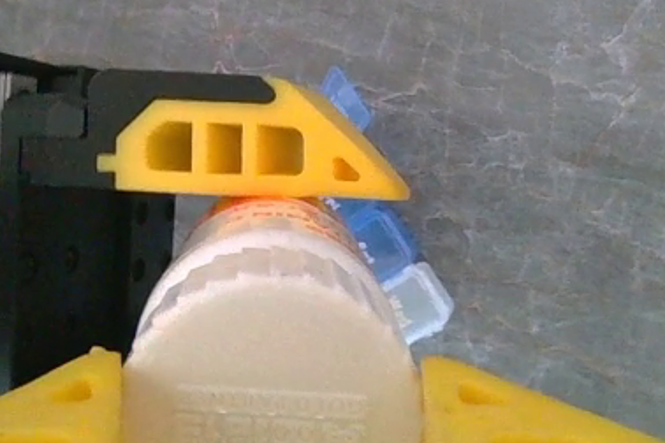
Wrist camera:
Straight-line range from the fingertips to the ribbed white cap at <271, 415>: 7 mm.
